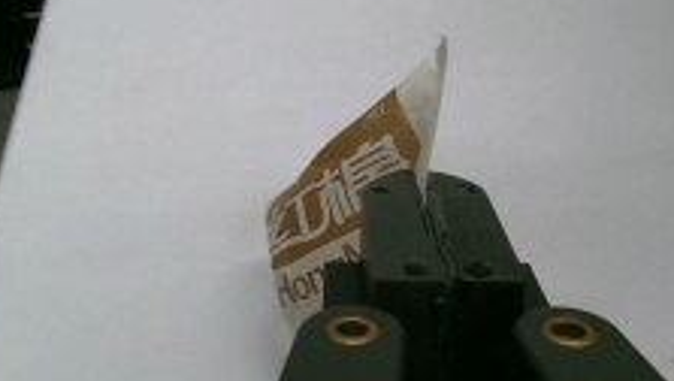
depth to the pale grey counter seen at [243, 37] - 20.8 centimeters
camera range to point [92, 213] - 17.2 centimeters
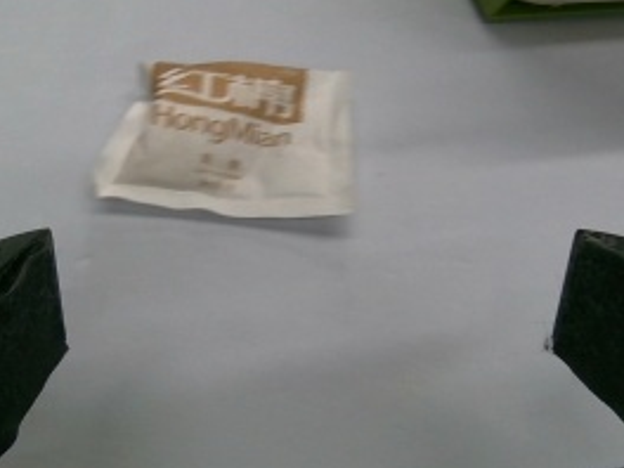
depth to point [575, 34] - 18.5 centimeters
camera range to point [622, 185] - 15.2 centimeters
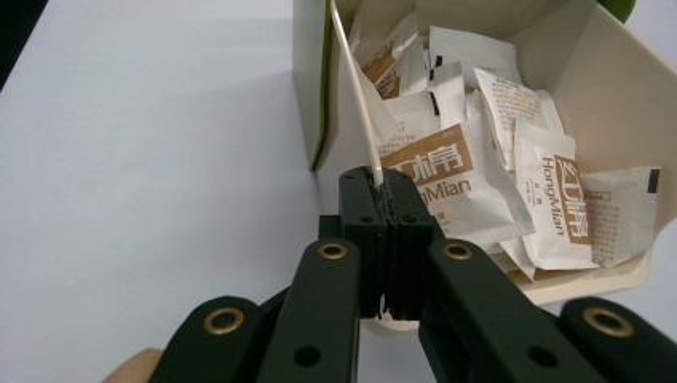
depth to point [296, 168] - 23.4 centimeters
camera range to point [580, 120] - 17.8 centimeters
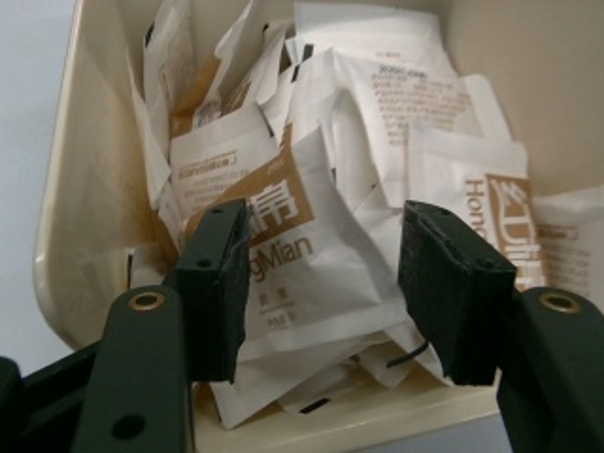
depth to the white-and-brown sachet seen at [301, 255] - 10.0 centimeters
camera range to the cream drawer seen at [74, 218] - 7.2 centimeters
